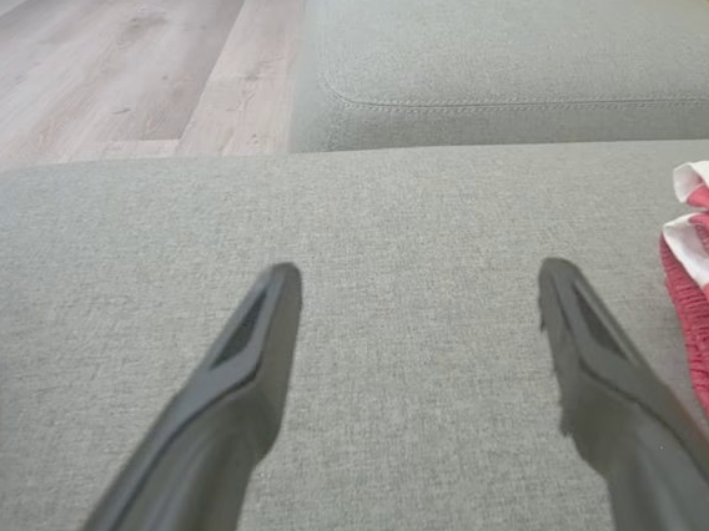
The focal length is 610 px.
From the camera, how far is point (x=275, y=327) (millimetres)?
92 mm
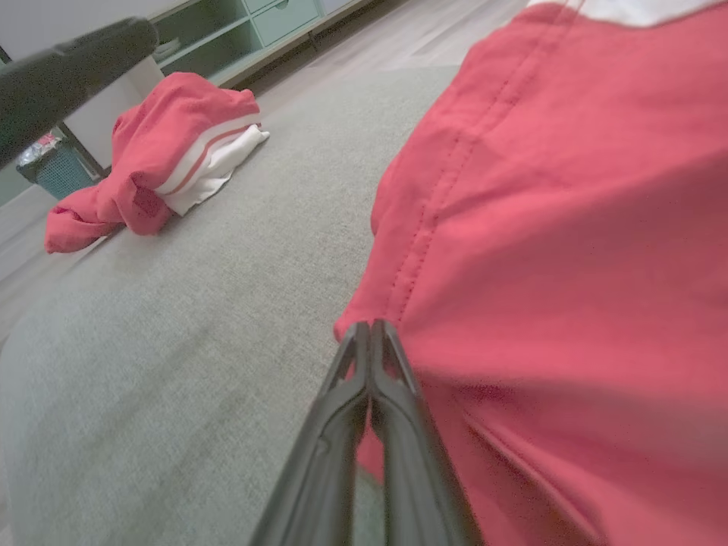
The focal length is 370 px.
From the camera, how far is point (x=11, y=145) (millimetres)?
105 mm
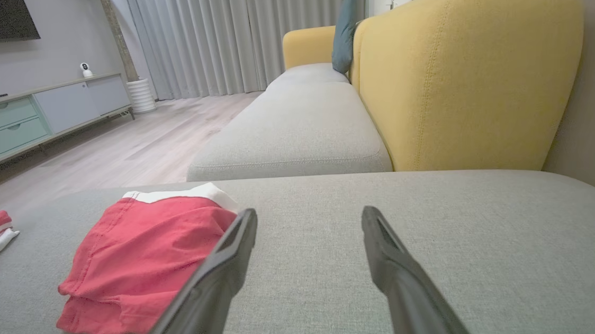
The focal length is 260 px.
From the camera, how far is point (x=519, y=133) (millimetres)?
518 mm
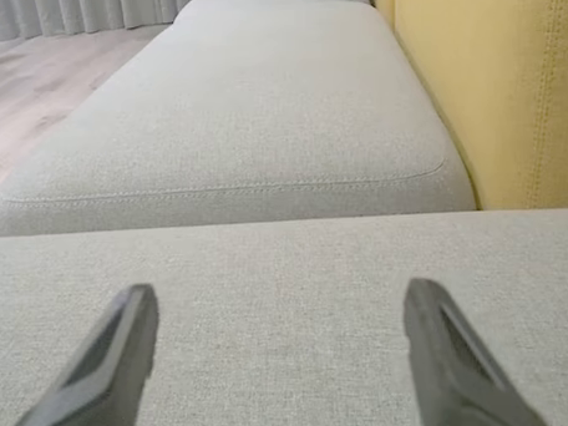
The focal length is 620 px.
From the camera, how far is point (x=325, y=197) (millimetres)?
651 mm
